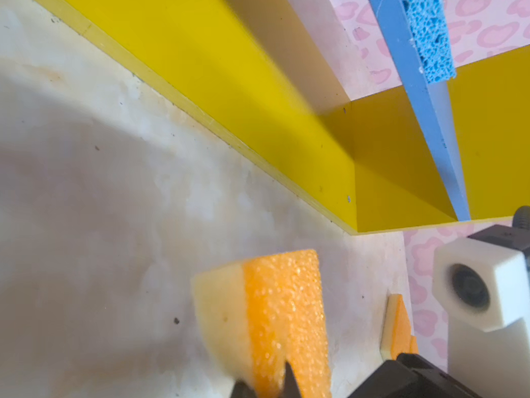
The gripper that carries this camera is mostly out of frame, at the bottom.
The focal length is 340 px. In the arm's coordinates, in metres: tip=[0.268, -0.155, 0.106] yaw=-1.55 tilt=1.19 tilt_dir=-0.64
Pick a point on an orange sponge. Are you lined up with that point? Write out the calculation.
Orange sponge: pixel (257, 299)
Going straight down, the gripper lands at: (61, 362)
Gap right in the image ~ -0.016 m (measured in the arm's xy plane; from this camera angle, the point appears right of the landing spot)
Gap up in the image ~ 0.019 m
Image right, in the arm's axes = (cos(yaw), sin(yaw)) = (cos(-1.55), sin(-1.55)) = (0.021, -1.000)
Image up, in the arm's axes = (-sin(yaw), cos(yaw)) = (1.000, 0.021)
Move = gap right * image right + gap up * image up = -0.016 * (0.021, -1.000) + 0.019 * (1.000, 0.021) = (0.019, 0.016) m
Goal = tip + move = (0.268, -0.155) + (0.019, 0.016) = (0.287, -0.139) m
Distance to move = sqrt(0.019**2 + 0.016**2) = 0.025 m
Lined up (within 0.02 m)? 0.025 >= 0.02, so no
